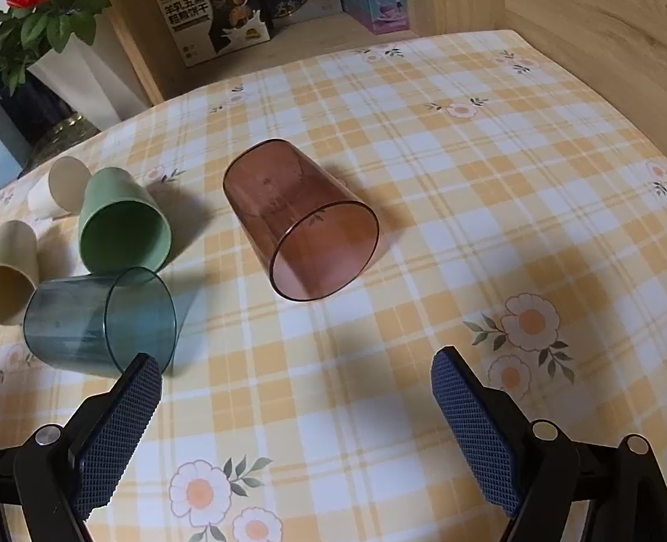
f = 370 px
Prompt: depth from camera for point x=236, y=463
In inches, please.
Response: I'd estimate 6.9 inches.

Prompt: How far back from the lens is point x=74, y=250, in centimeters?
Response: It's 30.0 centimeters away.

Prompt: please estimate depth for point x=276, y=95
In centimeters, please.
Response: Close to 39.6 centimeters.

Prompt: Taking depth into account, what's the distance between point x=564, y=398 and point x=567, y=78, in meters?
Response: My estimate is 0.394 meters.

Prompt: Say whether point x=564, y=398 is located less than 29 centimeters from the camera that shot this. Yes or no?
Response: yes

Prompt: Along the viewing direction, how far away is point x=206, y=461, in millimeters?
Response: About 178 millimeters from the camera.

